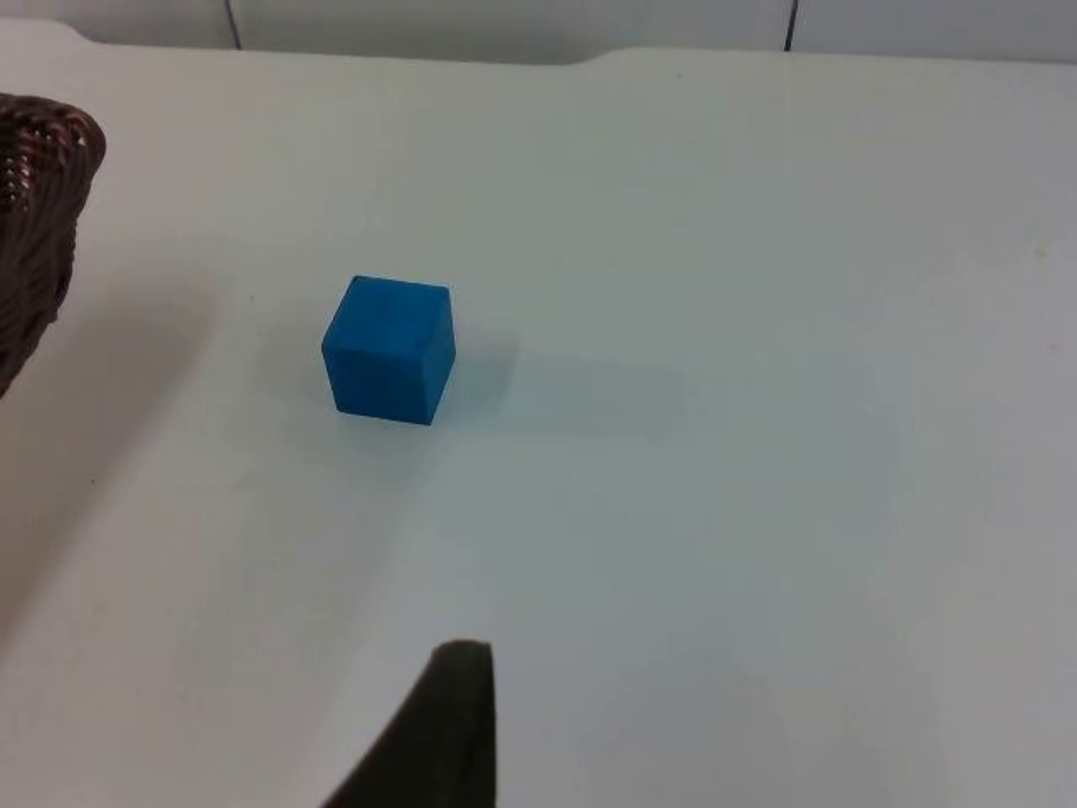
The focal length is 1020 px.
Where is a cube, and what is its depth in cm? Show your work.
Position in the image: (389, 352)
Edge pixels: (379, 418), (398, 282)
Span in pixels = sqrt((398 - 379)^2 + (418 - 282)^2) = 137 px
Actual span: about 6.8 cm
Distance from the camera = focal length * actual span / span in pixels = 1020 * 6.8 / 137 = 50.6 cm
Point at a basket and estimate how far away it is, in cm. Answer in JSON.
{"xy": [37, 202], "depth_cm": 37.9}
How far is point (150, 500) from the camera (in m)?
0.48
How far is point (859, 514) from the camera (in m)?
0.47
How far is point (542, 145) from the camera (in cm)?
65.9
